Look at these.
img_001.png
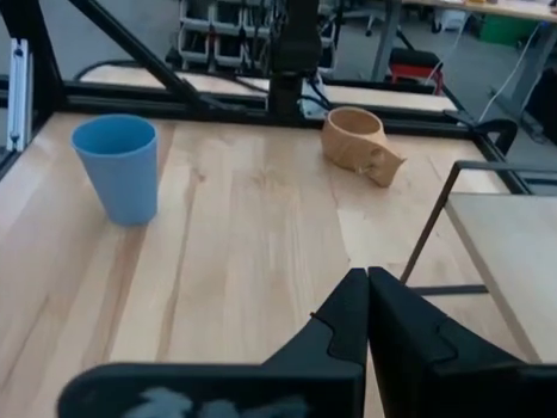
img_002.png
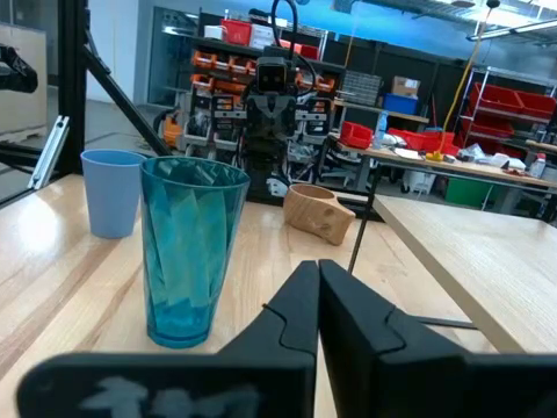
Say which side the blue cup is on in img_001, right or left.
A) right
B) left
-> B
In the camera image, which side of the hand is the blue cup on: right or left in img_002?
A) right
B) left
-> B
